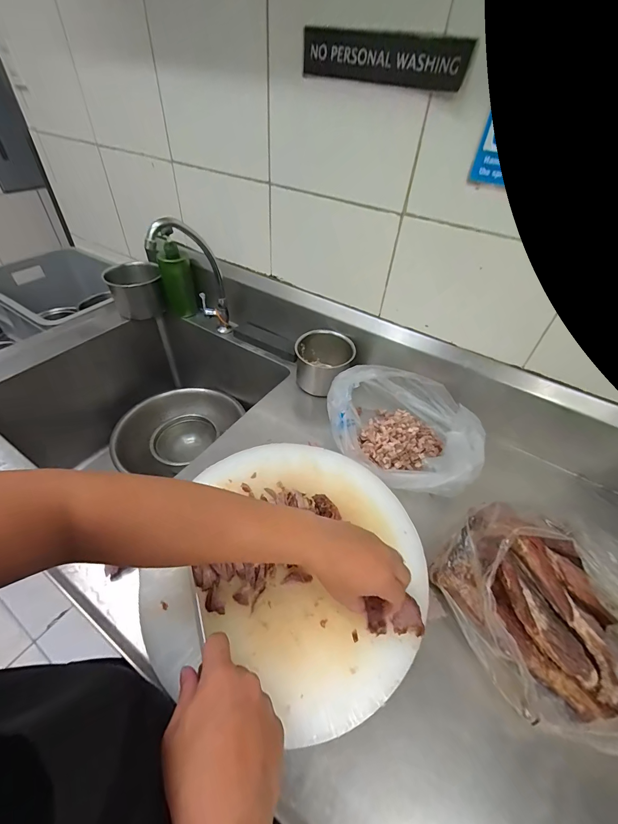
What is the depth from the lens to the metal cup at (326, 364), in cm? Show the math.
Edge pixels: (325, 329), (325, 397)
Physical size across the view ≈ 16.3 cm
Apparent size = 397 - 329 = 68 px
Focal length ≈ 330 px
Depth = focal length · physical size / apparent size = 330 · 16.3 / 68 = 79.1 cm
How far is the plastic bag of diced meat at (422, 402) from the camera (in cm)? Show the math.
Edge pixels: (335, 377), (475, 479)
Physical size across the view ≈ 34.1 cm
Apparent size = √((475 - 335)² + (479 - 377)²) = 173 px
Depth = focal length · physical size / apparent size = 330 · 34.1 / 173 = 65.0 cm
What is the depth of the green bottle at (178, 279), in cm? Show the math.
Edge pixels: (168, 241), (187, 318)
Physical size across the view ≈ 23.2 cm
Apparent size = √((187 - 168)² + (318 - 241)²) = 79 px
Depth = focal length · physical size / apparent size = 330 · 23.2 / 79 = 96.9 cm
